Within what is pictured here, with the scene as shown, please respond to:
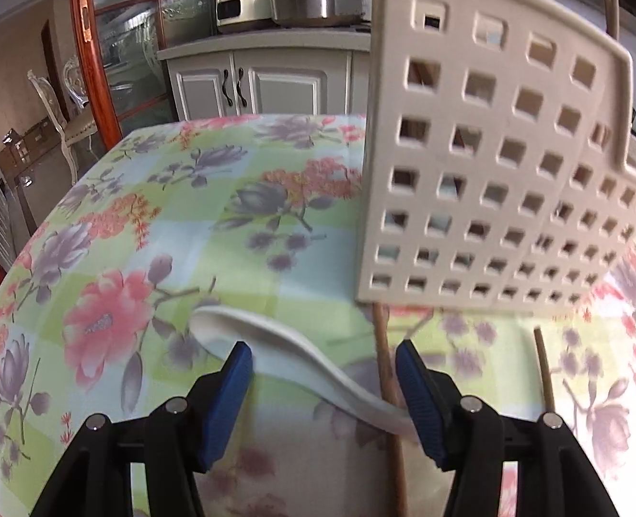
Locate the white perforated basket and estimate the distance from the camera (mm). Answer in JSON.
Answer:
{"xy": [493, 175], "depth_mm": 84}

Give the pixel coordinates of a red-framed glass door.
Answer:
(86, 55)

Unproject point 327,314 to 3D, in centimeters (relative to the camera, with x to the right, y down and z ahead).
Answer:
(0.5, 2.8, 14.9)

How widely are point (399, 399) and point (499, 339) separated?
0.068 m

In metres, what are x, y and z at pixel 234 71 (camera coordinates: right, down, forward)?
(-0.251, -0.564, 0.735)

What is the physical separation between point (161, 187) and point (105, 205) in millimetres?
64

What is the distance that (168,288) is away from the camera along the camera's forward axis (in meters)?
0.161

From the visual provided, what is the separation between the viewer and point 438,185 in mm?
92

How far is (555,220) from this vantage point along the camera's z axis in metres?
0.089

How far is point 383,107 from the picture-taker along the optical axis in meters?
0.075

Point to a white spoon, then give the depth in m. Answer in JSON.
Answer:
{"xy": [278, 347], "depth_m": 0.132}

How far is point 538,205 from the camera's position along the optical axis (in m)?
0.088

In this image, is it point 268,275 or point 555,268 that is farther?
point 268,275

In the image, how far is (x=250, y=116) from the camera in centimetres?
34.4

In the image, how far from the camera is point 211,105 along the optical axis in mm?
883

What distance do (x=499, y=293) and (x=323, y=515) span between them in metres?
0.130

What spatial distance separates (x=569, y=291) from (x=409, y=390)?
11.2cm

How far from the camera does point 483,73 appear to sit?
0.198ft

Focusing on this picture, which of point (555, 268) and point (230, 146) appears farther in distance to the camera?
point (230, 146)

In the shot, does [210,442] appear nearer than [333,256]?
Yes
